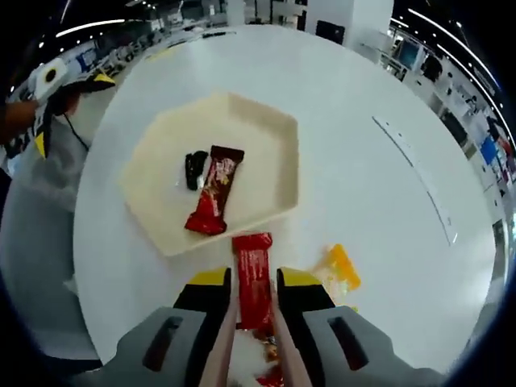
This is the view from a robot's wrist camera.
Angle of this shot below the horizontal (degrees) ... 62
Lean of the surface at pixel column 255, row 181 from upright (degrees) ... 88
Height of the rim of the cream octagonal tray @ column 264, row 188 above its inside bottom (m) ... 0.025
